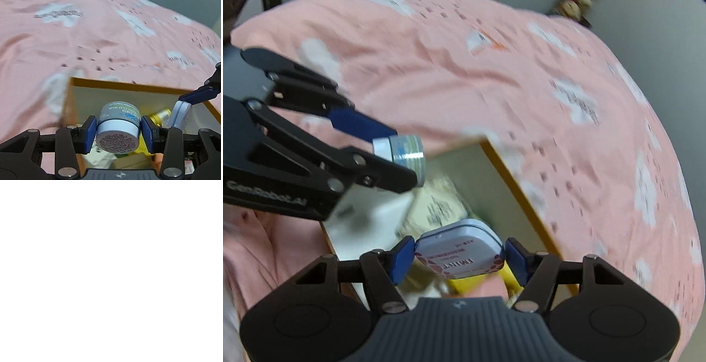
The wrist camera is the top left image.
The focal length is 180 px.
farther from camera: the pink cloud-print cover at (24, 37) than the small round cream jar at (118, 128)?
yes
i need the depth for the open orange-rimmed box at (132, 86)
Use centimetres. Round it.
32 cm
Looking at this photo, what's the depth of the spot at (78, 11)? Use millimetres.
576 mm
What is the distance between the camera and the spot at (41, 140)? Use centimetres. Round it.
10 cm
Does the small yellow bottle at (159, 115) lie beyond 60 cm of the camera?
no
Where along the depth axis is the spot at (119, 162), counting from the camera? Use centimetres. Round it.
24 cm
